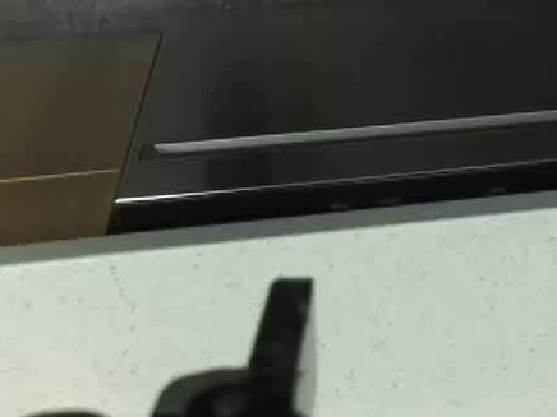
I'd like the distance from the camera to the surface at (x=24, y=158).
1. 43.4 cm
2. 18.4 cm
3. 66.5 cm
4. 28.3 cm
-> 3
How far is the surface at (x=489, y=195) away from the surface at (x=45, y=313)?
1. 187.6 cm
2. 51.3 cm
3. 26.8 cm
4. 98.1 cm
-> 3
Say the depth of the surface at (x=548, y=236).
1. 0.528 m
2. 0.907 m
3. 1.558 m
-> 1
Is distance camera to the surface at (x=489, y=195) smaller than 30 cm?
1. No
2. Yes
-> 1
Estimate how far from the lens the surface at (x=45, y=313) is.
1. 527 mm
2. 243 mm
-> 1
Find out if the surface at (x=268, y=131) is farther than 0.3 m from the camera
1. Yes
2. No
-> 1
